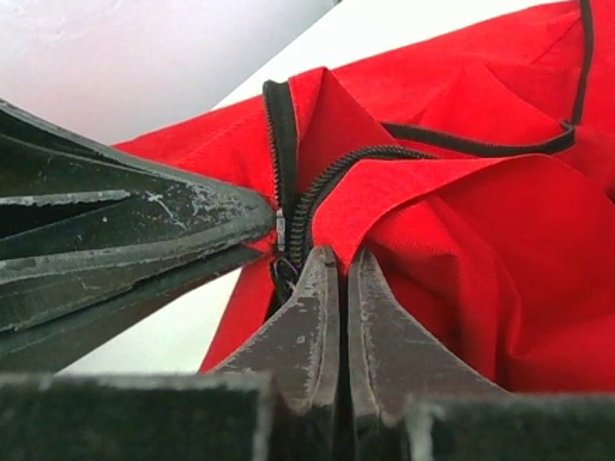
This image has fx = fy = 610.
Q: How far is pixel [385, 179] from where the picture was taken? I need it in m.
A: 0.154 m
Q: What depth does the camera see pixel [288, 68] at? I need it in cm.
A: 70.6 cm
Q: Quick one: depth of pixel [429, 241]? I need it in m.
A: 0.144 m
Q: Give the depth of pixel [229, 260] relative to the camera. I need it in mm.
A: 164 mm
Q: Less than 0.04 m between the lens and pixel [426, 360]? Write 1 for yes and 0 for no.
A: 0
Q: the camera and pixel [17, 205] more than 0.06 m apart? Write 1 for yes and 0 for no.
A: 1
